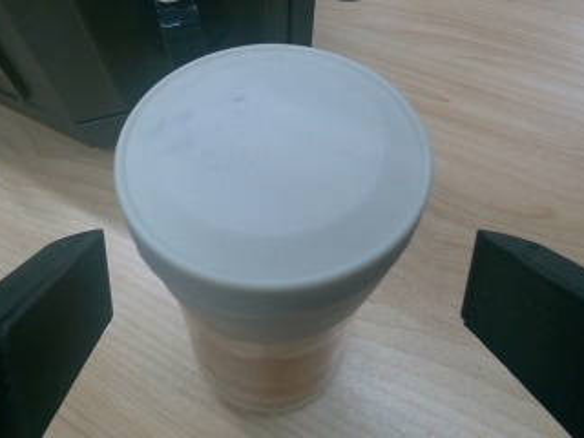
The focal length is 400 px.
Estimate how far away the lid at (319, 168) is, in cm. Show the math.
Physical span ≈ 5.0 cm
Endpoints: (115, 168), (431, 168)
Span in pixels = 431 - 115 = 316 px
Depth = focal length × physical span / span in pixels = 400 × 5.0 / 316 = 6.3 cm
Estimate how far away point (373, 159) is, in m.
0.06
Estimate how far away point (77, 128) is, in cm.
21.0
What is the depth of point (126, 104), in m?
0.20
